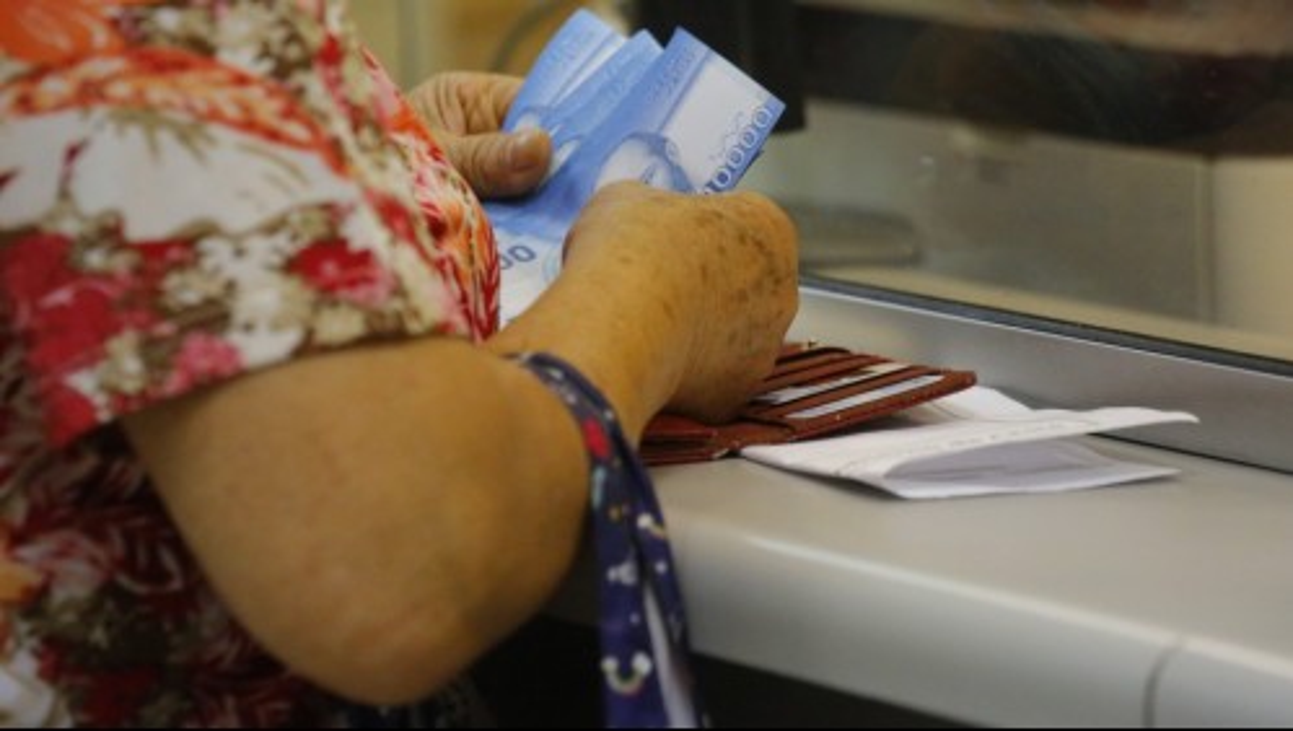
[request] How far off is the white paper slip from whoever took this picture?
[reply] 1143 mm.
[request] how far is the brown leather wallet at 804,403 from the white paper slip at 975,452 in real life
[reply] 88 mm.
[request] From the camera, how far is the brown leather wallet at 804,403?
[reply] 1208 mm.
